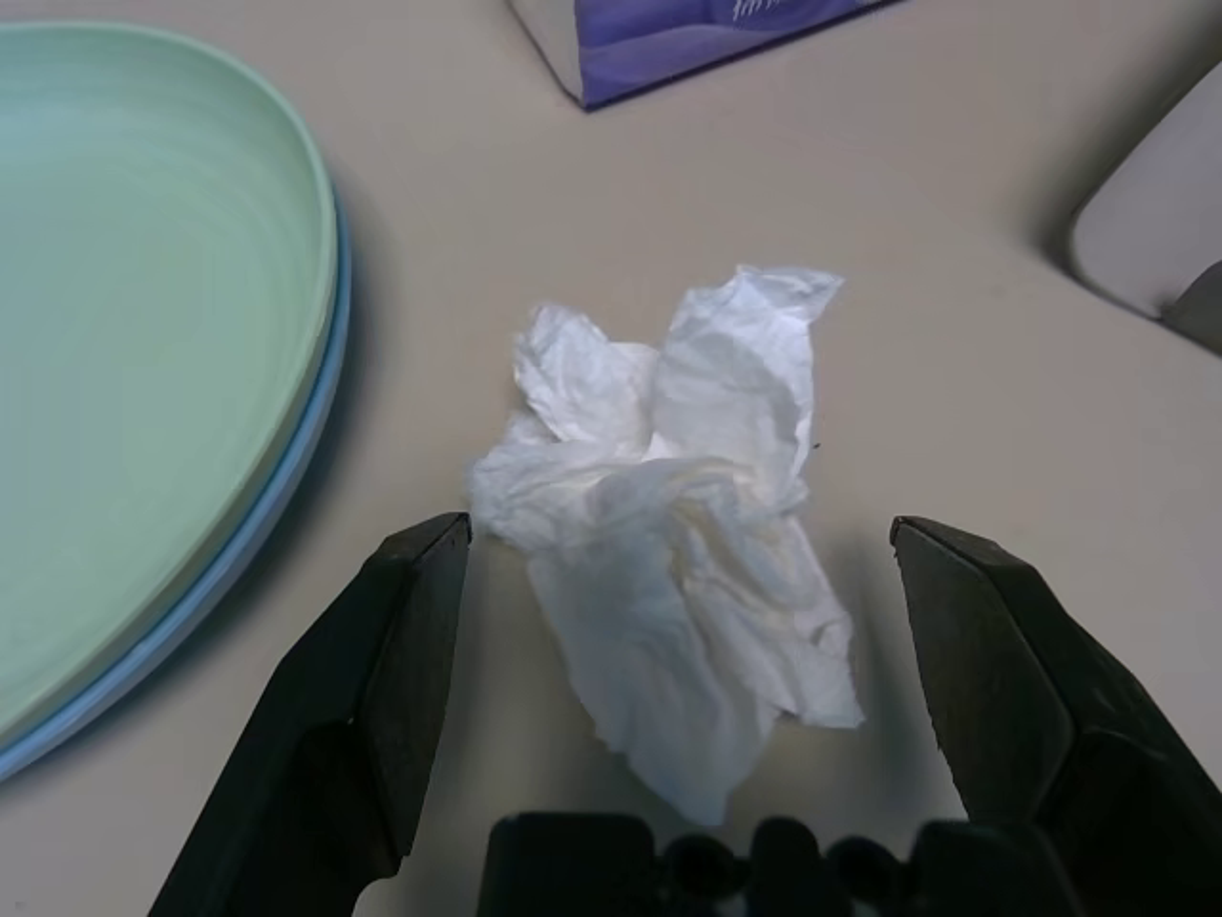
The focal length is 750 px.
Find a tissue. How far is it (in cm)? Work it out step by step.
Location: (642, 482)
Edges: (654, 351), (676, 807)
Size in the image = √((676 − 654)² + (807 − 351)²) = 457 px
Actual size ≈ 7.7 cm
Distance = focal length × actual size ÷ size in the image = 750 × 7.7 ÷ 457 = 12.6 cm
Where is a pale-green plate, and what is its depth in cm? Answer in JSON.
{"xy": [167, 209], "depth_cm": 16.9}
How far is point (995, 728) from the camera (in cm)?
8.6
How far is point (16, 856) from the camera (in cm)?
12.5
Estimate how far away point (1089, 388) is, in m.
0.152
